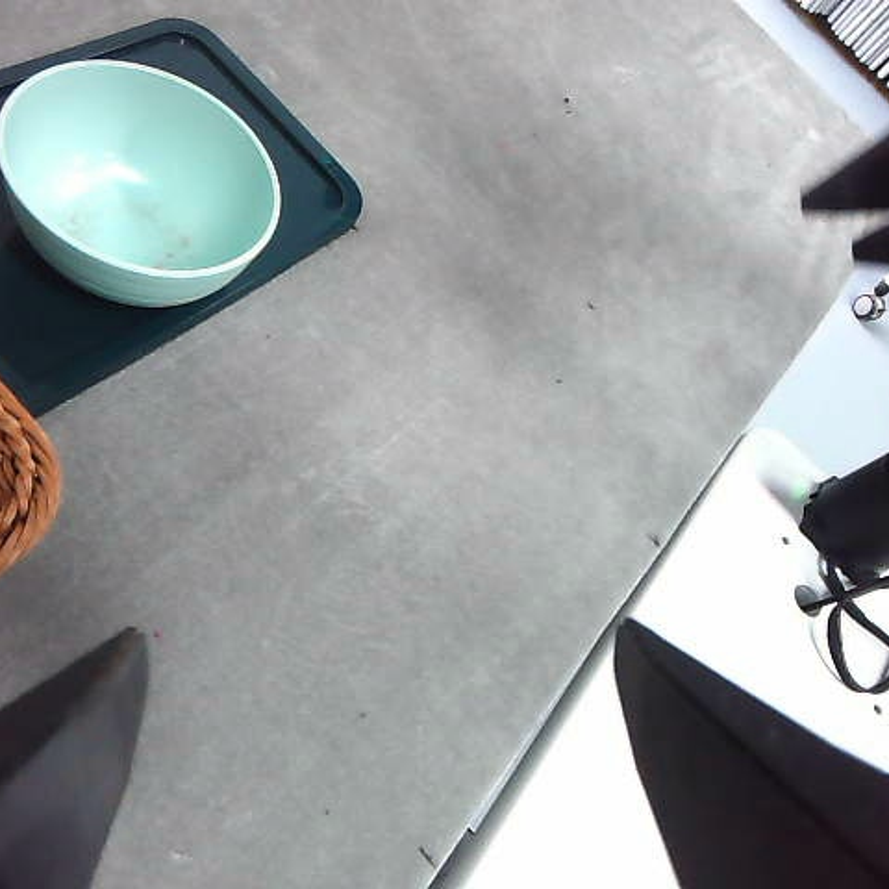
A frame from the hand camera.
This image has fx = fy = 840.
- Is it true that the bowl at (137, 180) is anywhere but the left half of the image?
- no
- Would shoving the bowl at (137, 180) leftward bring it closer to the middle of the picture?
- no
